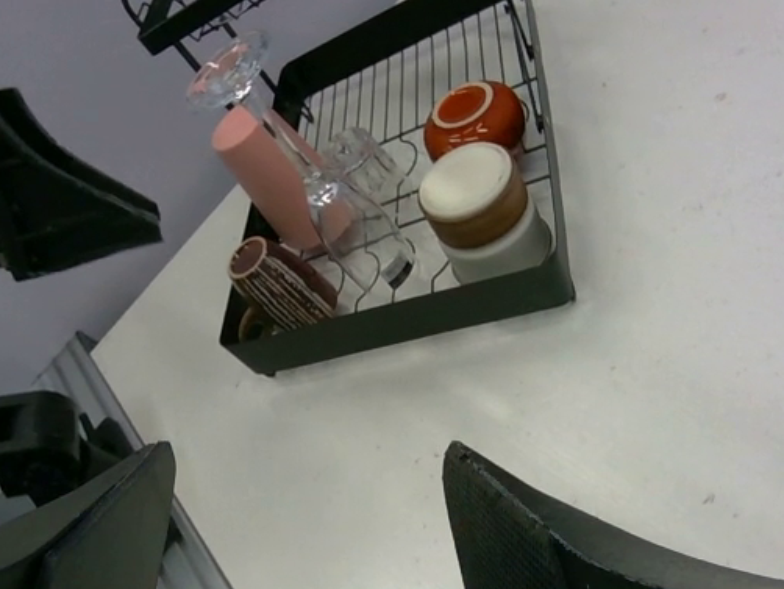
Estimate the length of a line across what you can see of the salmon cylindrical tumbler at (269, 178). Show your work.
True size ≈ 14.4 cm
Endpoints: (225, 117), (319, 246)
Size in pixels = √((319 − 225)² + (246 − 117)²) = 160 px
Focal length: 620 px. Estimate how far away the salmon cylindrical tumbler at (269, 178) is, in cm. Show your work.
Distance from the camera = focal length × true size ÷ size in pixels = 620 × 14.4 ÷ 160 = 55.8 cm
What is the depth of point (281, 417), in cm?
55.1
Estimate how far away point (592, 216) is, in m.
0.470
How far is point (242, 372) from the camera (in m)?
0.610
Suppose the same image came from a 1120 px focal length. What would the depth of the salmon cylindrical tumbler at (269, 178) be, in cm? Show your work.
Distance from the camera = focal length × true size ÷ size in pixels = 1120 × 14.4 ÷ 160 = 100.8 cm
